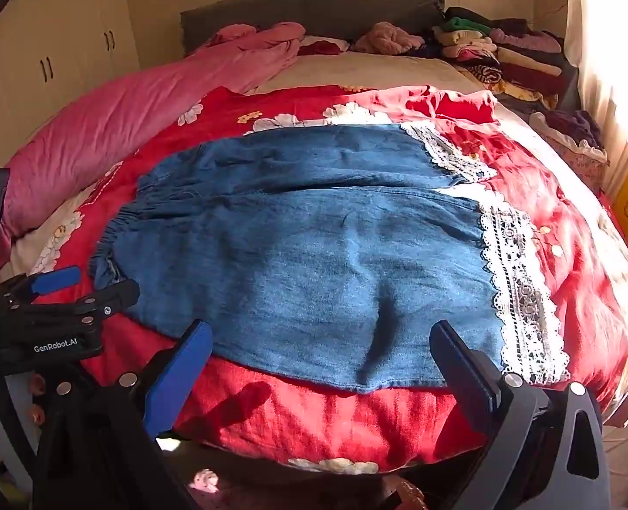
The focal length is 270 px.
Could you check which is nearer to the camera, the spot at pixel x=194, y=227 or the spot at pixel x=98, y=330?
The closer one is the spot at pixel x=98, y=330.

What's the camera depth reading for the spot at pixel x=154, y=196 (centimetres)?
It's 32.4 cm away.

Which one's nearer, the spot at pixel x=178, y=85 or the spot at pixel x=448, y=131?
The spot at pixel x=448, y=131 is nearer.

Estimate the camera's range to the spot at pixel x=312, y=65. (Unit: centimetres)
About 104.1 cm.

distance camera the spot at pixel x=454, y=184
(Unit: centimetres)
Looks like 29.4 cm.

